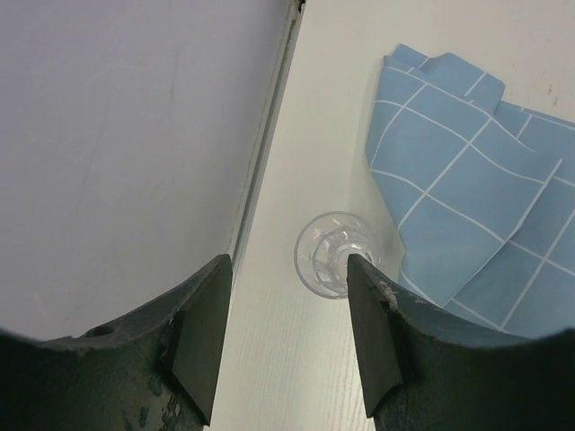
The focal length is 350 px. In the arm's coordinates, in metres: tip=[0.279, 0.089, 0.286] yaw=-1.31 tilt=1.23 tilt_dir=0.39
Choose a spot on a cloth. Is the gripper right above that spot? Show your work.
Cloth: pixel (472, 168)
Going straight down, the gripper lands at: (376, 305)
Error right in the image ≈ 0.114 m
Error up in the image ≈ 0.130 m
Image right, in the arm's axes = (cos(yaw), sin(yaw)) = (cos(-1.31), sin(-1.31)) = (0.258, -0.966)
Image up, in the arm's axes = (-sin(yaw), cos(yaw)) = (0.966, 0.258)
Move = error right × image right + error up × image up = 0.114 × (0.258, -0.966) + 0.130 × (0.966, 0.258) = (0.155, -0.077) m
New position = tip + move = (0.279, 0.089) + (0.155, -0.077) = (0.434, 0.012) m
Length of the move = √(0.155² + (-0.077)²) = 0.173 m
Lined up (within 0.02 m)? 0.173 ≥ 0.02, so no
